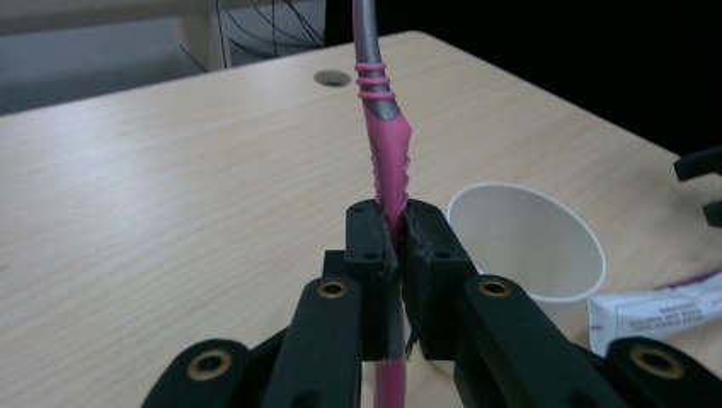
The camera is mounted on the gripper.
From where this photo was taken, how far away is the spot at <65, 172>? 30.4 cm
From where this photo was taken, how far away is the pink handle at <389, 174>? 9.2 cm
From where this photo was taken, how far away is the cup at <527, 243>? 21.2 cm
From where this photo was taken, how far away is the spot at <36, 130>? 34.0 cm
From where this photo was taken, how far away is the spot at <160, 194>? 29.9 cm
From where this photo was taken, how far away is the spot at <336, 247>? 28.0 cm
